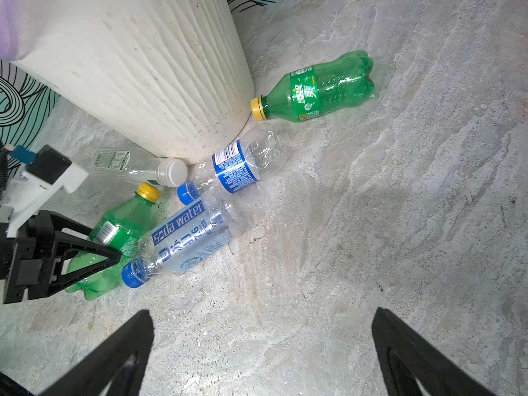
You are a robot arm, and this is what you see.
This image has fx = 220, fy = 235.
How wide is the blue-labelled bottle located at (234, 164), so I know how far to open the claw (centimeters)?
5.3 cm
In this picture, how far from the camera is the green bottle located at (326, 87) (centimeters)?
27.6 cm
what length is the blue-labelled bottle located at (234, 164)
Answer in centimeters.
16.3 cm
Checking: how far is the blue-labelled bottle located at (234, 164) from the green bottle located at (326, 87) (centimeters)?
14.4 cm
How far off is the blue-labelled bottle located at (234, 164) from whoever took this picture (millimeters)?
276 mm
